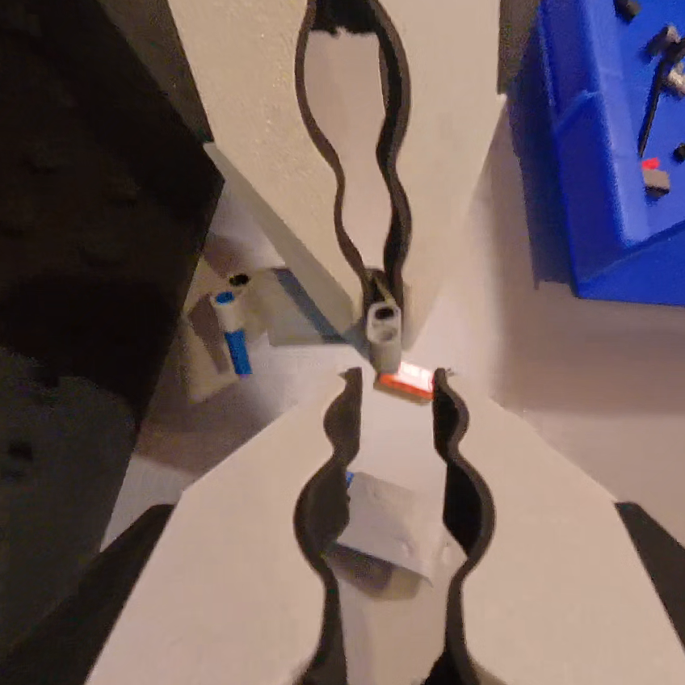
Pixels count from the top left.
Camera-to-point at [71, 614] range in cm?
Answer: 7.5cm
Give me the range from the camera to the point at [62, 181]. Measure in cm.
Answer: 20.9cm
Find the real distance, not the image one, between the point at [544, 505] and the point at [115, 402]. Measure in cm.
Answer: 13.8cm
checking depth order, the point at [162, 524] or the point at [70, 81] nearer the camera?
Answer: the point at [162, 524]
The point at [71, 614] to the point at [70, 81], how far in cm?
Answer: 18.8cm
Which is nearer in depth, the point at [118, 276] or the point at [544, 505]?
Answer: the point at [544, 505]
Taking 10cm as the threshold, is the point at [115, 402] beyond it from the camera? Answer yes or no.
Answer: yes
